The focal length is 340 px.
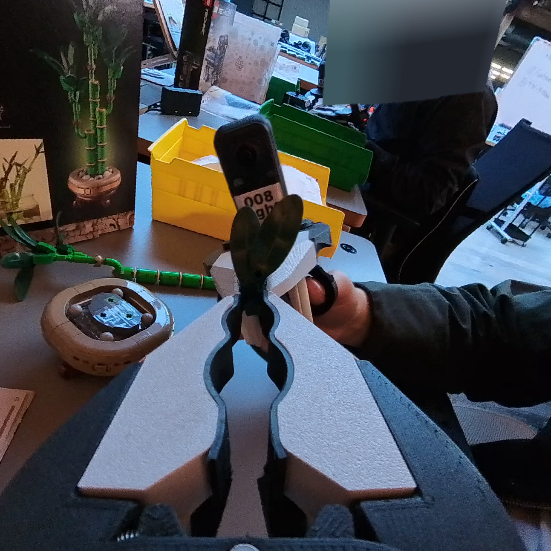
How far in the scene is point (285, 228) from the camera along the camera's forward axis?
146 mm

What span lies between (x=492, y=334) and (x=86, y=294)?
1.360ft

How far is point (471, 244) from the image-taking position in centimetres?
356.4

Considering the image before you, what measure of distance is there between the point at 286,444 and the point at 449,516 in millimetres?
31

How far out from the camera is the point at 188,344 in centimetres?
9.9

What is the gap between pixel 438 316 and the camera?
1.209 feet

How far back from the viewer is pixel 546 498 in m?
0.315

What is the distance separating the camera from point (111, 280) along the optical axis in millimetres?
313

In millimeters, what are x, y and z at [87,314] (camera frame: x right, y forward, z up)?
(-156, 272, -34)

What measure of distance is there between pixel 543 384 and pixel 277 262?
0.378 meters

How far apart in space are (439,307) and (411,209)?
2.599 ft

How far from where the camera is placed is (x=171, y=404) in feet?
0.253

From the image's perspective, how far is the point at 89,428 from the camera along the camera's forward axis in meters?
0.069

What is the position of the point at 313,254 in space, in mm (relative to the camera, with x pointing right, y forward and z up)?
(21, 205, 10)

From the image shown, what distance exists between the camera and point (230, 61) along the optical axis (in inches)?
56.13

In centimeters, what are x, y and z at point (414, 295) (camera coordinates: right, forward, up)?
(14.2, 36.9, -2.4)
